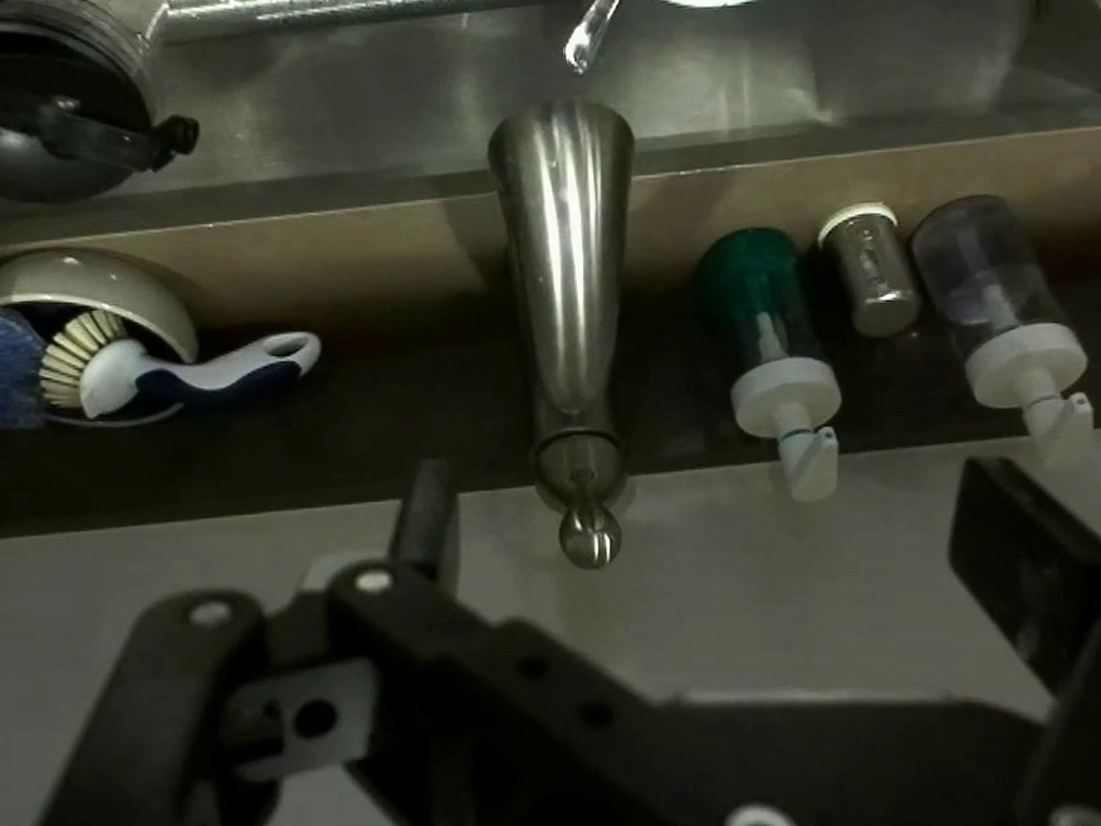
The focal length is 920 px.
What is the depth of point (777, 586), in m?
0.55
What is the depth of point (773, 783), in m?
0.08
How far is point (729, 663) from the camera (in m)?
0.54
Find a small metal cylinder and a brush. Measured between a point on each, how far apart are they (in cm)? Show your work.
Small metal cylinder: pixel (860, 239), depth ≈ 54.1 cm
Brush: pixel (99, 367), depth ≈ 53.2 cm
Difference across the image ≈ 44.8 cm
Depth difference = 54.1 - 53.2 = 0.9 cm
Straight-line distance = sqrt(difference across the image^2 + depth difference^2) = sqrt(44.8^2 + 0.9^2) = 44.8 cm
